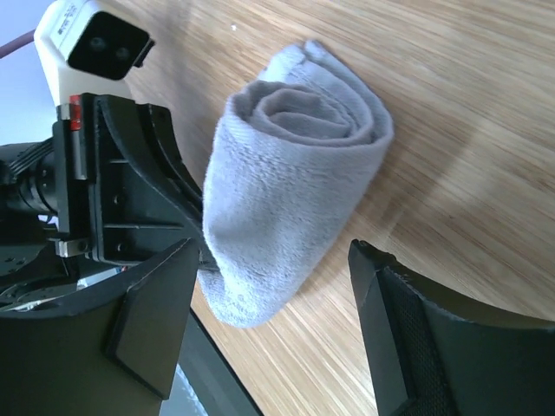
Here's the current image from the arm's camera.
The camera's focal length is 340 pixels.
The physical width of the towel at (x=303, y=139) comes out to 0.063 meters.
In real life, the towel at (x=303, y=139) is about 0.138 meters long.
Looking through the camera, the towel at (x=303, y=139) is about 0.123 meters away.
